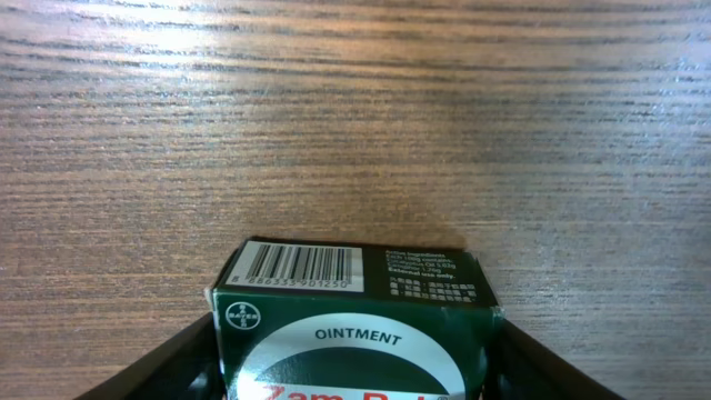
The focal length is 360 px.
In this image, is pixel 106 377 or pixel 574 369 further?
pixel 106 377

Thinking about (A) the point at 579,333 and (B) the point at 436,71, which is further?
(A) the point at 579,333

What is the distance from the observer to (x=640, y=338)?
11.8 cm

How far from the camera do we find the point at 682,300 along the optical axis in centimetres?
11.2

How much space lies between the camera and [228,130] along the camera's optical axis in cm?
9.0

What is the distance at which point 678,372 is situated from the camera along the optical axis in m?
0.124

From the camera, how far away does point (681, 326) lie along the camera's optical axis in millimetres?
116

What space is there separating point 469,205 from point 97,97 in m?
0.098

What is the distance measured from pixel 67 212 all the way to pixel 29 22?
0.047 meters

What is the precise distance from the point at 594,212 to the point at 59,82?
5.57 inches

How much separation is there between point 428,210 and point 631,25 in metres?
0.063

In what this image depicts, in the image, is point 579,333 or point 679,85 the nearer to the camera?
point 679,85

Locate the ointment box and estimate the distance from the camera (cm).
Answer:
[353, 335], 7.5 cm

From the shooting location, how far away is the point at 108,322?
0.112m

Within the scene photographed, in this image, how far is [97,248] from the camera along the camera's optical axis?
0.335 ft

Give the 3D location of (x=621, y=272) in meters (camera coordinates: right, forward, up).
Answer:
(0.080, 0.107, -0.022)

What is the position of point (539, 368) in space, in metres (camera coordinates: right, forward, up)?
(0.033, 0.065, -0.031)

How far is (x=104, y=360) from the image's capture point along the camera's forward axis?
0.388 ft
